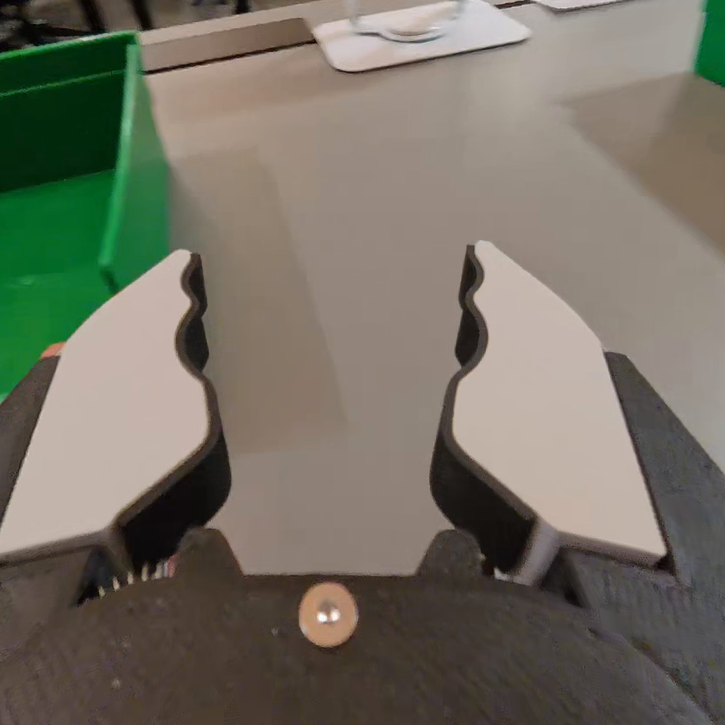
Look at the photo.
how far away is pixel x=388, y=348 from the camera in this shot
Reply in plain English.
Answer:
26.4 centimeters from the camera.
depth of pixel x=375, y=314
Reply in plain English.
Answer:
Depth: 27.9 centimeters.
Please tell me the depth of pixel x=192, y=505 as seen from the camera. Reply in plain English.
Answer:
Roughly 7.4 centimeters.
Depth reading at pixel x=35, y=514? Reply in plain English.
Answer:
About 6.5 centimeters.
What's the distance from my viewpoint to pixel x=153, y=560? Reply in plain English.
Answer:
It's roughly 7.2 centimeters from the lens.
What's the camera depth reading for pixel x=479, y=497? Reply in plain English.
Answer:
About 7.4 centimeters from the camera.
